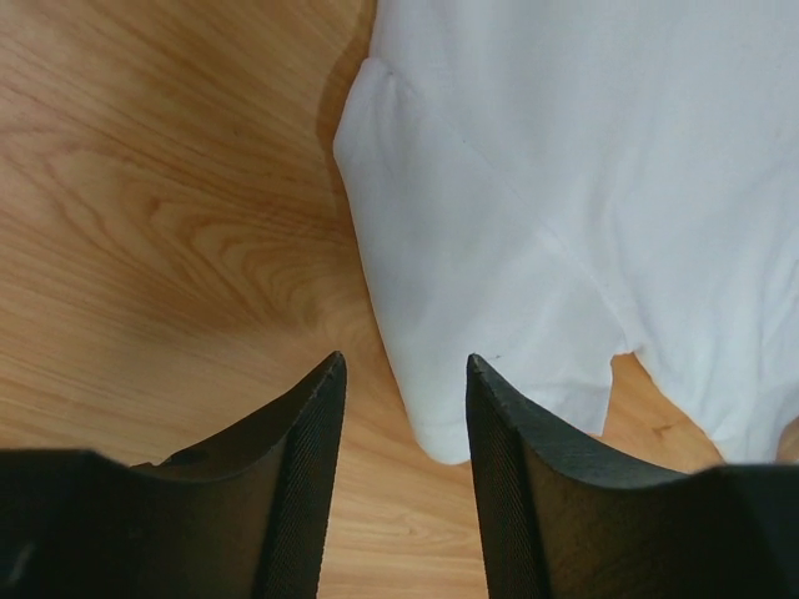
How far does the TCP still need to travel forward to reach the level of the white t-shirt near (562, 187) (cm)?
6.8
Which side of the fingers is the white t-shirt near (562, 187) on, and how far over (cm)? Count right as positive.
5.8
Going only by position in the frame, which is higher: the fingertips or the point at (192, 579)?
the fingertips
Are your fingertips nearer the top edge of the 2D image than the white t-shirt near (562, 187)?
no
